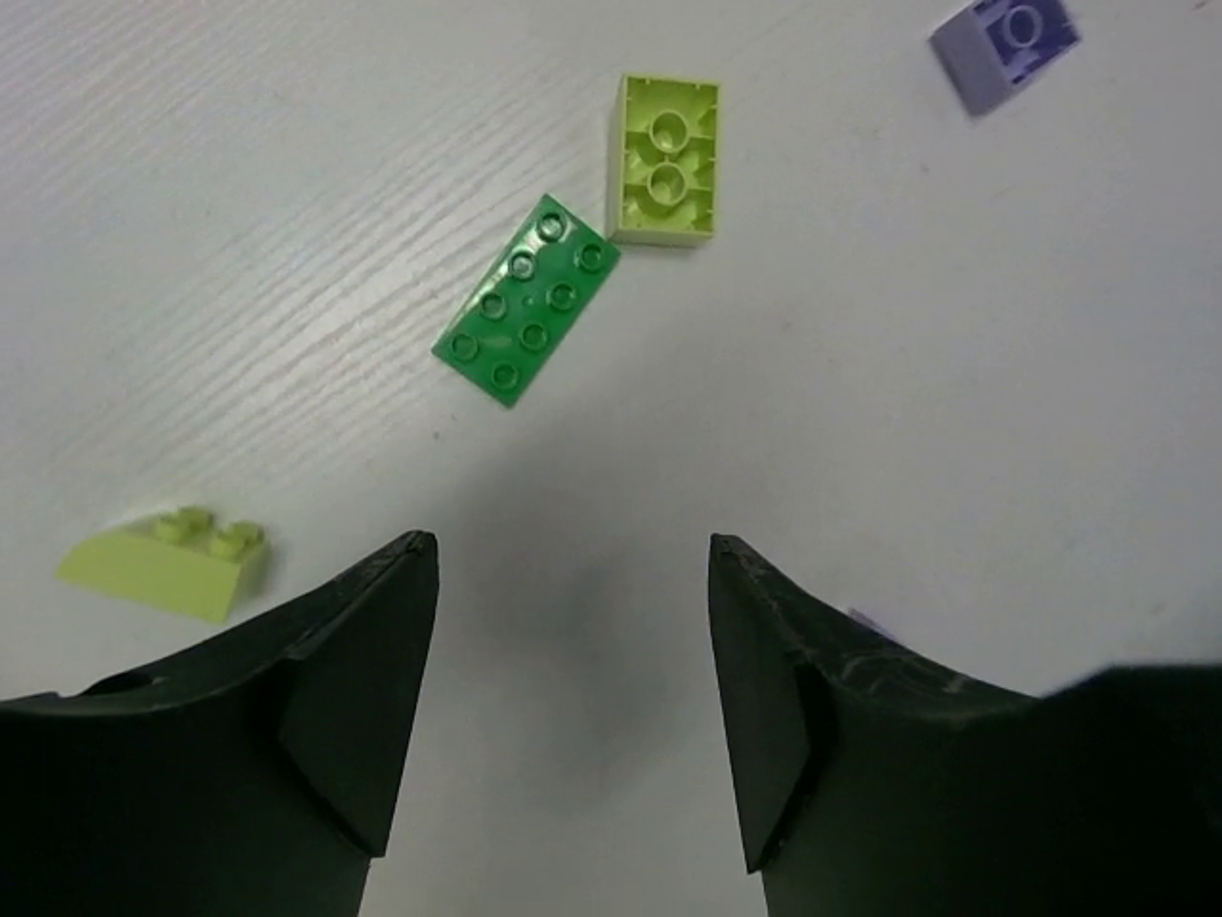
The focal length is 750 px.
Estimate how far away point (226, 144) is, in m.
0.23
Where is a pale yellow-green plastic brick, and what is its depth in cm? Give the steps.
Pixel: (180, 564)
Edge pixels: (151, 604), (175, 512)
Size in pixels = √((175 − 151)² + (604 − 512)²) = 95 px
Real size ≈ 2.7 cm
Distance = focal length × real size ÷ size in pixels = 750 × 2.7 ÷ 95 = 21.3 cm
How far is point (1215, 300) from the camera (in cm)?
29.8
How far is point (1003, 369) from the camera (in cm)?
28.6
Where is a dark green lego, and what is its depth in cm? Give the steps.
Pixel: (554, 266)
Edge pixels: (471, 378), (583, 224)
Size in pixels = √((583 − 471)² + (378 − 224)²) = 190 px
Real size ≈ 6.2 cm
Distance = focal length × real size ÷ size in pixels = 750 × 6.2 ÷ 190 = 24.5 cm
